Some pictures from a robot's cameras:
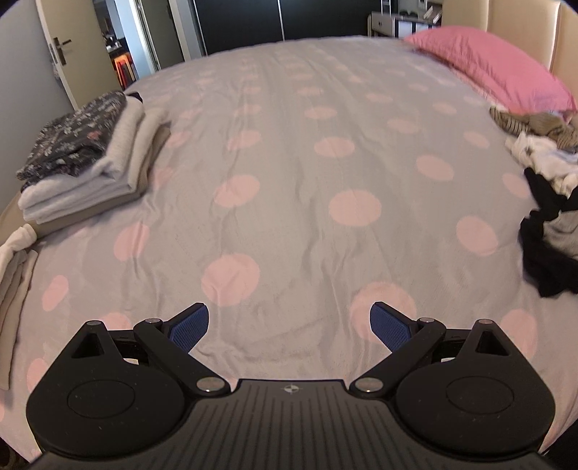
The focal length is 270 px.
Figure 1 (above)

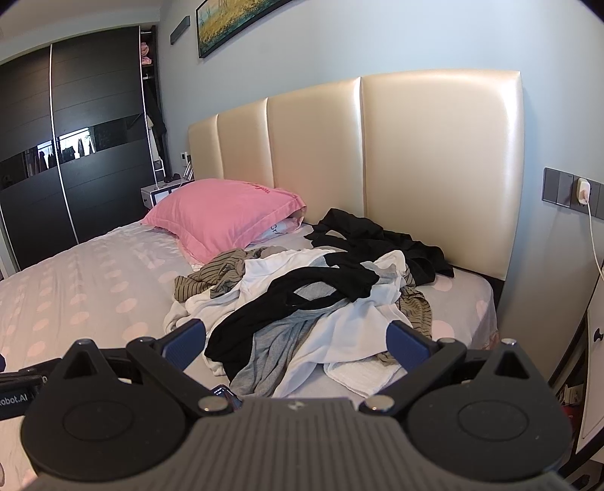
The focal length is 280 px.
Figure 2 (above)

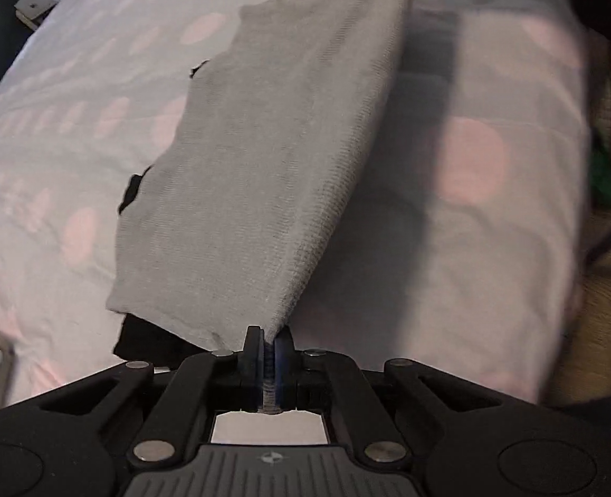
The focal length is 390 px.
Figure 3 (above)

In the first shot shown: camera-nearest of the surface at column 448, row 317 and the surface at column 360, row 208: surface at column 448, row 317
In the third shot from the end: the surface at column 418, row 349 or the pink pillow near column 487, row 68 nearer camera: surface at column 418, row 349
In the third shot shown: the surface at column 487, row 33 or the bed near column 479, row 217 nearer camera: bed near column 479, row 217
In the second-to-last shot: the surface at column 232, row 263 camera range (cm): 68.5
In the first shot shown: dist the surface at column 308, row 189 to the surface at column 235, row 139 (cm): 21.9
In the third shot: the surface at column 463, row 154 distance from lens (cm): 24.5
